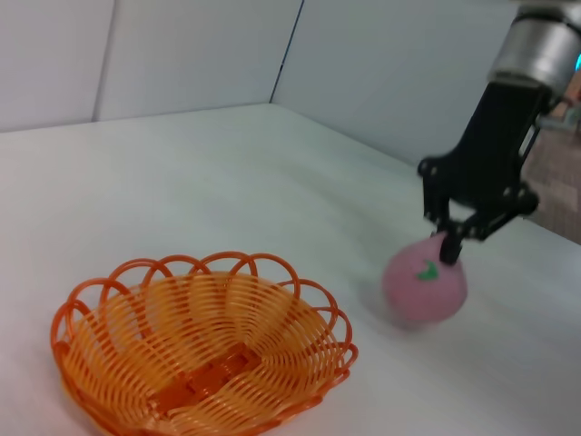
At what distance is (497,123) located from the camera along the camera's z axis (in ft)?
1.227

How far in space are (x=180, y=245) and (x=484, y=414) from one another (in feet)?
0.780

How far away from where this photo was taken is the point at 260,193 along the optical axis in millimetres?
551

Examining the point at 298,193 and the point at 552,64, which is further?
the point at 298,193

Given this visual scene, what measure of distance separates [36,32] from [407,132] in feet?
1.793

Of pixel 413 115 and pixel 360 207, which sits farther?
pixel 413 115

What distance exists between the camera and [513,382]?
1.320ft

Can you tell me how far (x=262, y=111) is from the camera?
2.752 ft

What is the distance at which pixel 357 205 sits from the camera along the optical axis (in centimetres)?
61.5

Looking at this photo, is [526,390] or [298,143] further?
[298,143]

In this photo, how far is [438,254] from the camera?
15.22 inches

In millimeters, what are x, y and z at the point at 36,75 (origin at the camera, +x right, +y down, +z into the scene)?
(-216, -126, 487)

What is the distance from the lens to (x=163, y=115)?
66.2cm

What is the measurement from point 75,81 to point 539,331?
48.1 cm

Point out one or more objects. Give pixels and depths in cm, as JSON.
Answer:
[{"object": "peach", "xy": [425, 289], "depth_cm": 38.5}, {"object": "basket", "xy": [199, 349], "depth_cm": 30.9}]

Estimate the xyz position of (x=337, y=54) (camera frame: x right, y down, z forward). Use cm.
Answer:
(8.1, -25.5, 85.0)

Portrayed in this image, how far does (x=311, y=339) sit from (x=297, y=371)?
2.5 cm

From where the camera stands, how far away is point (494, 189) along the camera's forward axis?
14.51 inches
